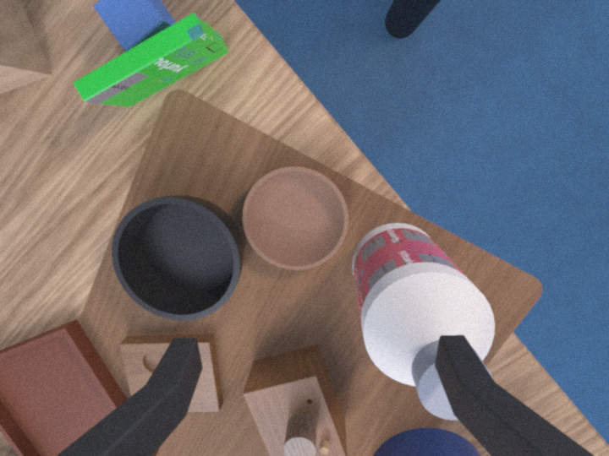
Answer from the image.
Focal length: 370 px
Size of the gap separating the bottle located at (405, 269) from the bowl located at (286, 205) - 14 mm
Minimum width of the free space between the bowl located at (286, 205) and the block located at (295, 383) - 74 mm
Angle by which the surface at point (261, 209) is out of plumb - 51°
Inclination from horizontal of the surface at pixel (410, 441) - 87°
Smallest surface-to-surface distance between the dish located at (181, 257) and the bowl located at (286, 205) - 5 mm
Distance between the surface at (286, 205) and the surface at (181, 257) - 95 mm
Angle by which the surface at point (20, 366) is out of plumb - 90°
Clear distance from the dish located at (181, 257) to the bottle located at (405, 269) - 81 mm
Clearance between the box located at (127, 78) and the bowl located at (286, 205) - 85 mm
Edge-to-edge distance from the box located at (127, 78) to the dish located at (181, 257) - 67 mm
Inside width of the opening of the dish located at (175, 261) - 84 mm
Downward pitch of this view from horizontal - 75°
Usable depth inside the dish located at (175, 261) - 30 mm
